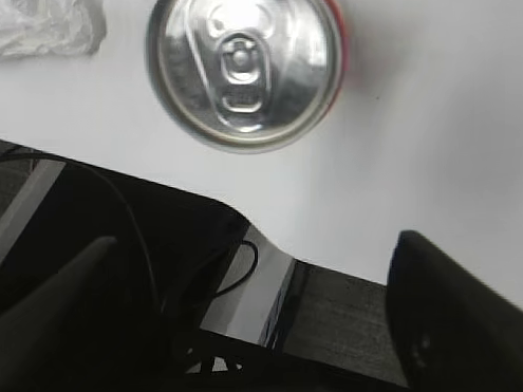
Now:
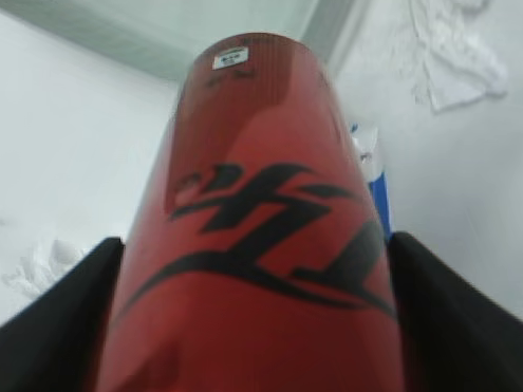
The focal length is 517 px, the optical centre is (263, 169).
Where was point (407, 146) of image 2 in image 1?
out of view
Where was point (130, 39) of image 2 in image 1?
out of view
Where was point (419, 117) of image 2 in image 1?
out of view
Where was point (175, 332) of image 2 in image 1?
moved
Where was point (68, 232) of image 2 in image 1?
out of view
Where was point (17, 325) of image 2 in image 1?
on the gripper
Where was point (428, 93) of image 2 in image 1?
out of view
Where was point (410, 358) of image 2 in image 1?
on the gripper
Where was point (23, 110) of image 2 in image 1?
out of view
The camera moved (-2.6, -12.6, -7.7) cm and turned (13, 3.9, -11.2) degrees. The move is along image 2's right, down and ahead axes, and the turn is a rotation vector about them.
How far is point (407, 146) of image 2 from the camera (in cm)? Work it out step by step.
Same point in image 1: out of view, so can't triangulate
Estimated depth ≈ 32.6 cm
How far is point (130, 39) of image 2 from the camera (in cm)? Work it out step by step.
Same point in image 1: out of view, so can't triangulate
Estimated depth ≈ 34.4 cm
